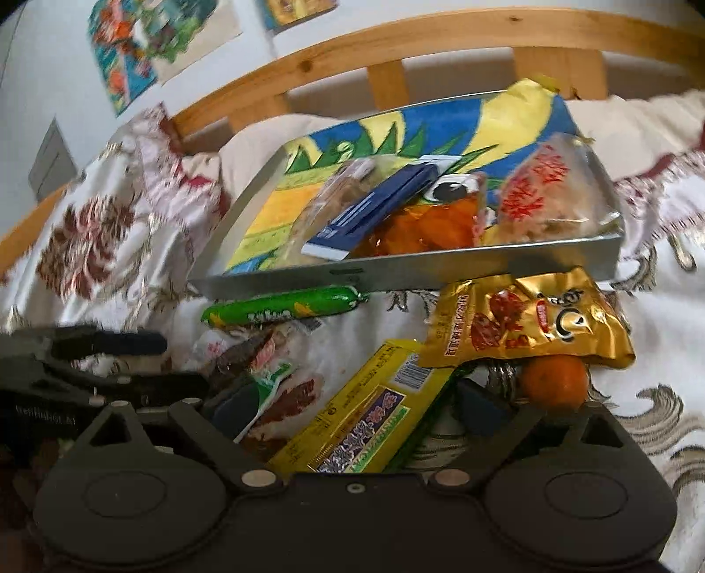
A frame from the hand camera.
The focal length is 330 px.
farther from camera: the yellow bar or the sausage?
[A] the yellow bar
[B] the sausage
B

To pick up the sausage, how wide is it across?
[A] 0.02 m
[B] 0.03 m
A

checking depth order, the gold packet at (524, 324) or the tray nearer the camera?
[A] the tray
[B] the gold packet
B

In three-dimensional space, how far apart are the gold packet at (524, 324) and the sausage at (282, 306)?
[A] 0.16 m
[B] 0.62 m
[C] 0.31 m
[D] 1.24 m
A

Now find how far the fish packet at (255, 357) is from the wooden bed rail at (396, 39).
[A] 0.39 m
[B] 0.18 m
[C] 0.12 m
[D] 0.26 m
A

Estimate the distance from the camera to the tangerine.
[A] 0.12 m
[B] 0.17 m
A

